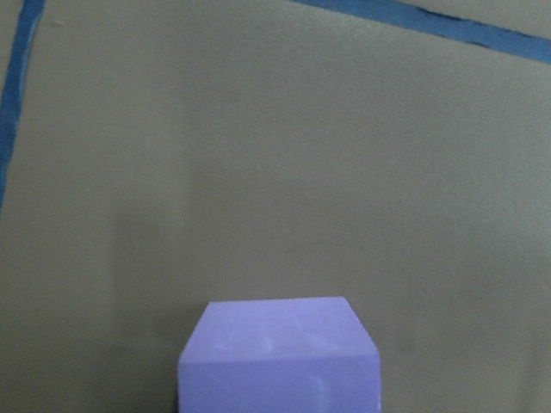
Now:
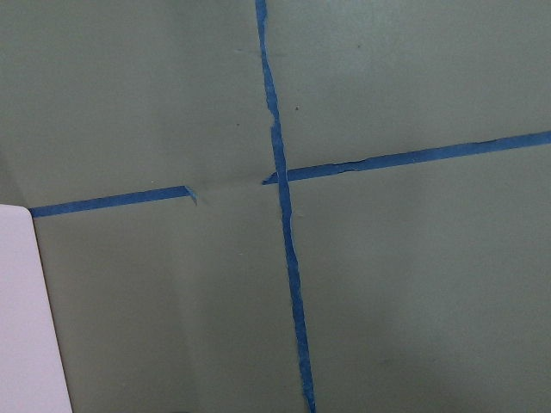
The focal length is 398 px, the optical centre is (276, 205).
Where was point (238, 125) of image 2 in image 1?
out of view
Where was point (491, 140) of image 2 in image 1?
[450, 20]
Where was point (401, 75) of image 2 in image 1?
out of view
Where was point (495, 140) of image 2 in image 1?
[457, 23]
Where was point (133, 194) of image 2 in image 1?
out of view
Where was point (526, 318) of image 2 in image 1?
[386, 347]
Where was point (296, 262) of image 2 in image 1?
[21, 114]
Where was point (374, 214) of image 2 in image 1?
[199, 75]
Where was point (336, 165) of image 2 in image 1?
out of view
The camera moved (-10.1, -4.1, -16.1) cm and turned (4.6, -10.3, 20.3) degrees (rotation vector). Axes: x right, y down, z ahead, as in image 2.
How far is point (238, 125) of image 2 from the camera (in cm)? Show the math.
In image 1: out of view, so can't triangulate
Estimated depth ≈ 36.1 cm
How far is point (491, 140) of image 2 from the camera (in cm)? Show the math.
In image 1: (450, 20)
Lens distortion: small
Corrected for the turn = (450, 20) rotated by (-4.6, 10.3, -20.3) degrees = (456, -19)
Shift in y = -19 − 140 = -159 px
Pixels from centre = -19 − 205 = -224 px
Depth = (focal length × move down − pixels from centre × move ahead) / shift = (398 × (-4.1) − (-224) × (-16.1)) / (-159) = (-1631.8 − 3606.4) / (-159) = -5238.2 / (-159) = 32.9 cm
